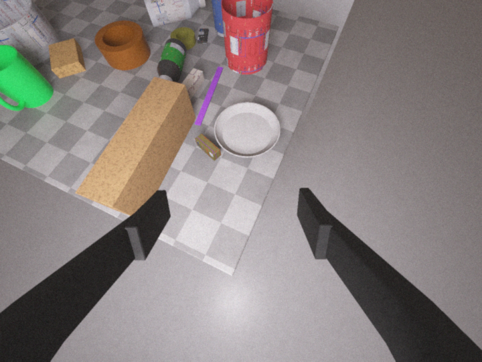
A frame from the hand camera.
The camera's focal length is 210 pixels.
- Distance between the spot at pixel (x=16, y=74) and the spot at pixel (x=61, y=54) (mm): 133
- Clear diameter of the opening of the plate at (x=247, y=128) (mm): 131
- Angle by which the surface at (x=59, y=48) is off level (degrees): 0
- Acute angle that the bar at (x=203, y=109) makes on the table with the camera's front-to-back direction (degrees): 16
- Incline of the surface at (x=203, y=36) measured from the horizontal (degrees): 1
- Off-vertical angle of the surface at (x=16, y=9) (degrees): 2
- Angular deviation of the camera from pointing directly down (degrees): 22
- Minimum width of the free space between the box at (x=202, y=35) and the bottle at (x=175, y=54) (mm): 61
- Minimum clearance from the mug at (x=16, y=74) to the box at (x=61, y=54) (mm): 23
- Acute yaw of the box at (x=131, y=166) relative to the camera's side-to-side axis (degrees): 71
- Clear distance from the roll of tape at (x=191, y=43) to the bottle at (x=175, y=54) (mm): 30
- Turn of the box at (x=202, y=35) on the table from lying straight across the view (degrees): 88
